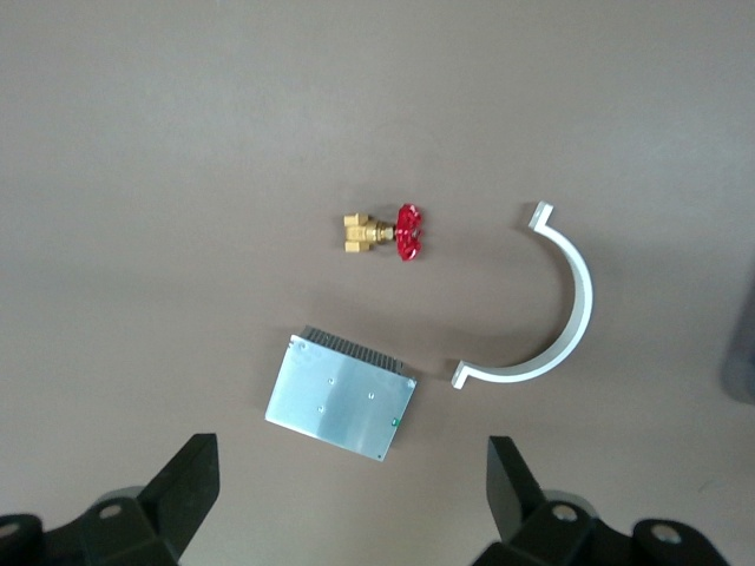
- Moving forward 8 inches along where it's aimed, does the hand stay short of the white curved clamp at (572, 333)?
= yes
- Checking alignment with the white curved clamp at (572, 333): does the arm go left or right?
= right
